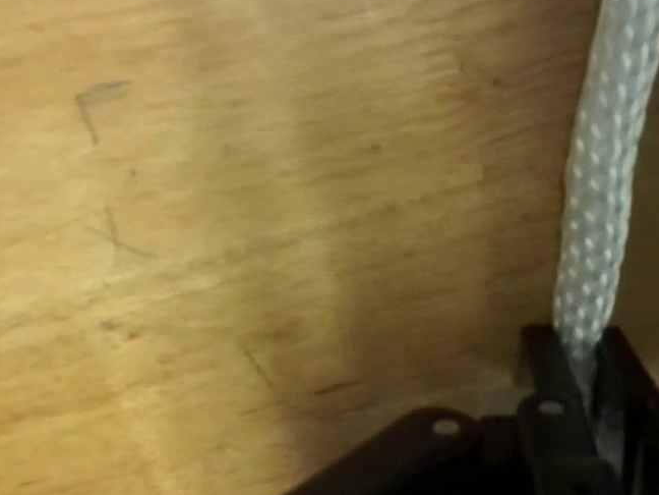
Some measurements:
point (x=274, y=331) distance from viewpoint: 17.4 cm.
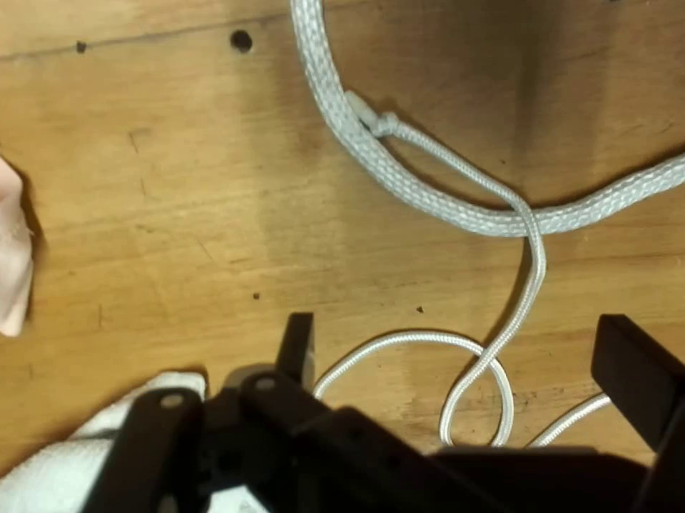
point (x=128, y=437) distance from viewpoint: 9.7 cm.
